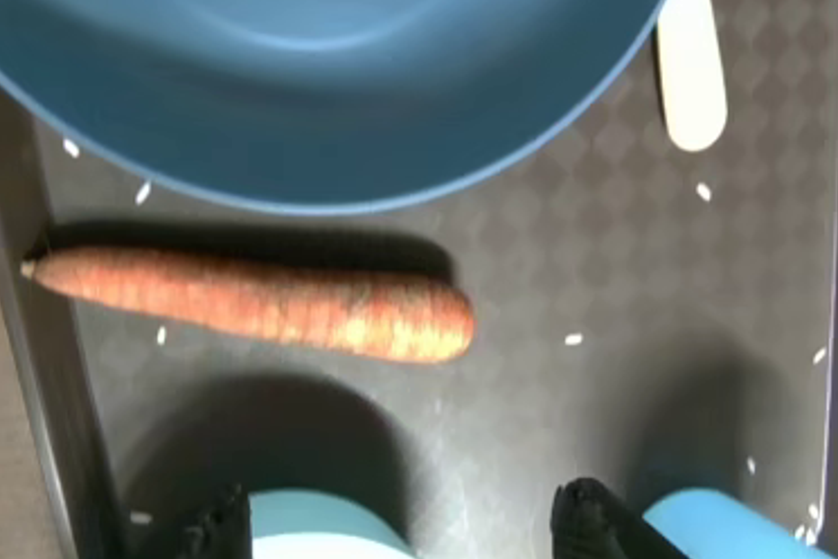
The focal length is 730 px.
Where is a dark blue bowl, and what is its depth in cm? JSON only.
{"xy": [314, 28], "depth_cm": 21.6}
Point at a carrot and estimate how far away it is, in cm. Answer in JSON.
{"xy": [395, 316], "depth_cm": 21.5}
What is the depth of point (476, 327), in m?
0.249
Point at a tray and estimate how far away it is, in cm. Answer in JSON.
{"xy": [674, 276], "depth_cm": 26.3}
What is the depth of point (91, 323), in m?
0.220
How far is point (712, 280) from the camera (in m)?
0.267
